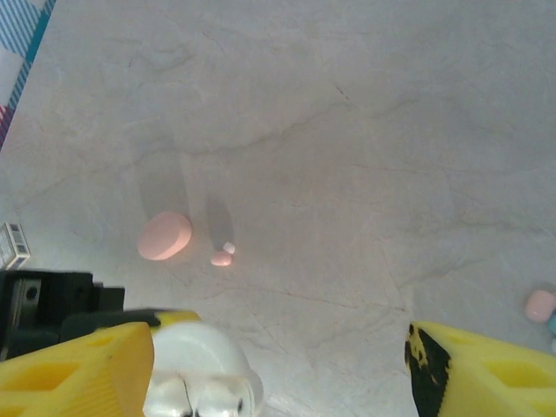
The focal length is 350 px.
Is the spot at (432,48) located more distant from the camera compared to the spot at (129,215)? Yes or no?
Answer:
No.
Which object has the greater depth, the spot at (523,90) or the spot at (35,104)?
Answer:
The spot at (35,104) is the farther one.
The spot at (430,131) is how far from the spot at (432,48)? In cm, please.
Answer:
Close to 7.6 centimetres.
What's the length of the vector from the spot at (416,185) to the spot at (523,90)? In cm, please.
Answer:
Best guess: 10.5 centimetres.
Range to the spot at (436,273)? In cm, please.
Answer:
The spot at (436,273) sits about 26.7 centimetres away.
